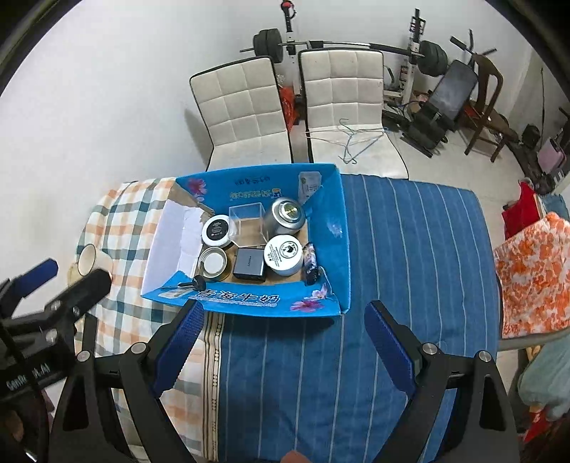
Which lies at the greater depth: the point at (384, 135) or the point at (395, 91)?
My answer is the point at (395, 91).
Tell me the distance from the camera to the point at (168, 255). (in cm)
The depth is 39.4 centimeters.
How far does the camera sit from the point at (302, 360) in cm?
The depth is 34.2 centimeters.
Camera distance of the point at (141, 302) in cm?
42.7 centimeters, roughly.
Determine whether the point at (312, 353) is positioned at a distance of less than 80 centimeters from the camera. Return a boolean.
true
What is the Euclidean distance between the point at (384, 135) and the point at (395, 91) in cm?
Somewhere around 122.1 centimeters.
